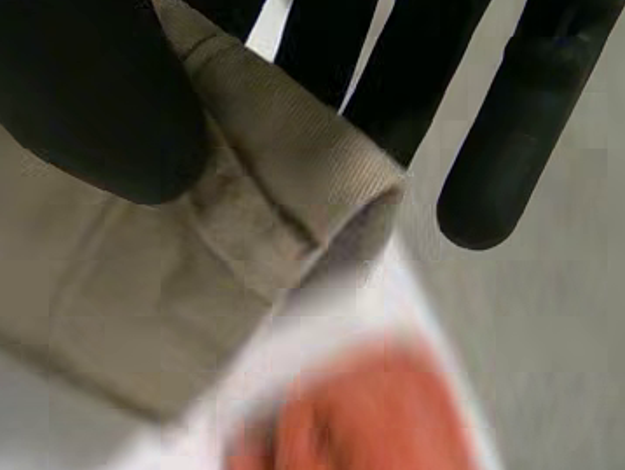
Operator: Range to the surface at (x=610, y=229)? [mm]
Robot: approximately 609 millimetres
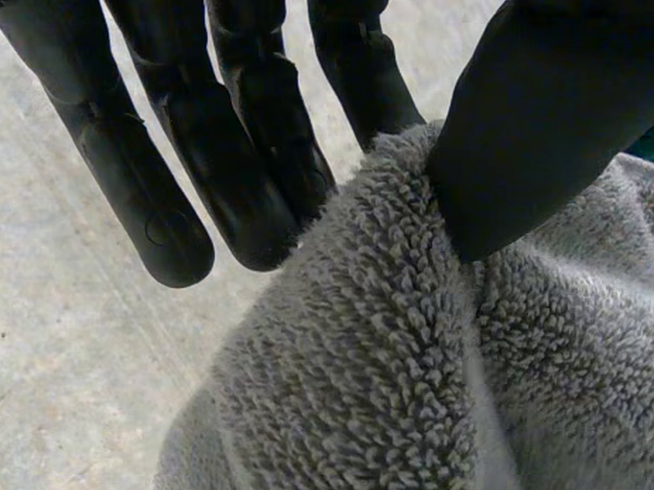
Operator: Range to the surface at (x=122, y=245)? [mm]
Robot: approximately 659 millimetres
